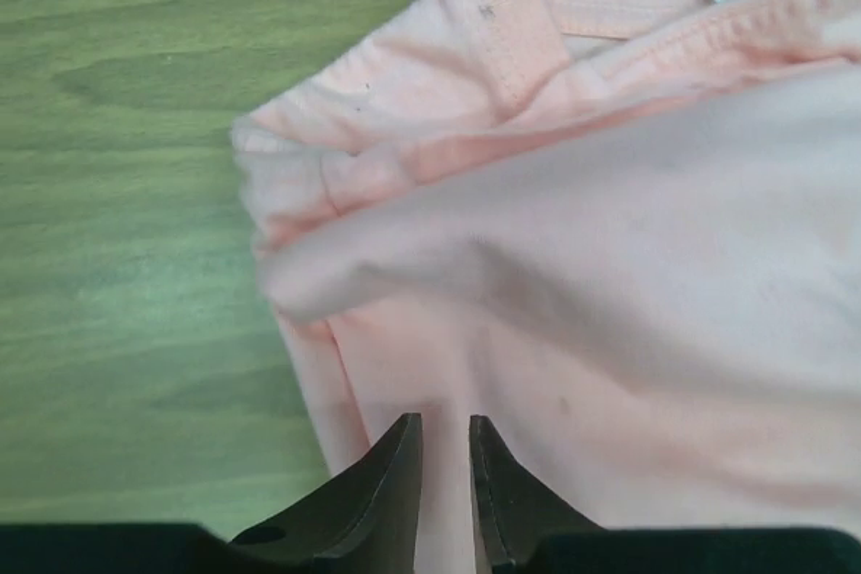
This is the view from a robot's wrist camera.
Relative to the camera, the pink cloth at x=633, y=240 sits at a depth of 153mm.
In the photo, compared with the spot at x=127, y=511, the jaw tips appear higher.
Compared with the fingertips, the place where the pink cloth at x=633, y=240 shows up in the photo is higher.
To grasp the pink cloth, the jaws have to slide right.
